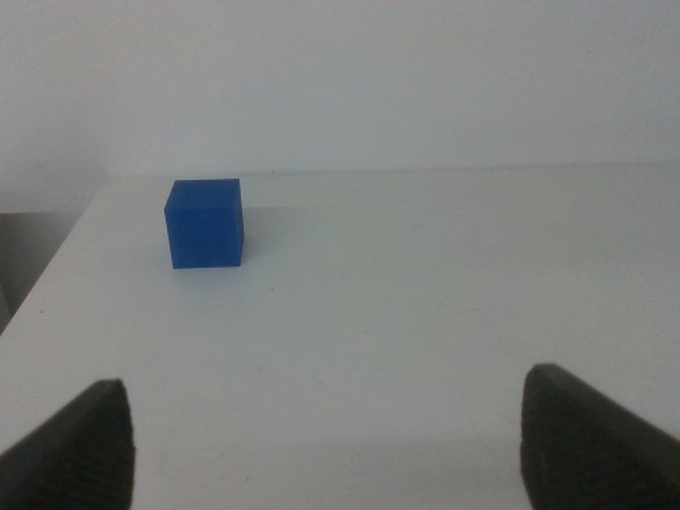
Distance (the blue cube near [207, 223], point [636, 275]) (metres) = 0.313
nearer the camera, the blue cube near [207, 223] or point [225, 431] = point [225, 431]
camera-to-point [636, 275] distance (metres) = 0.470
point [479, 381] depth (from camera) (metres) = 0.374
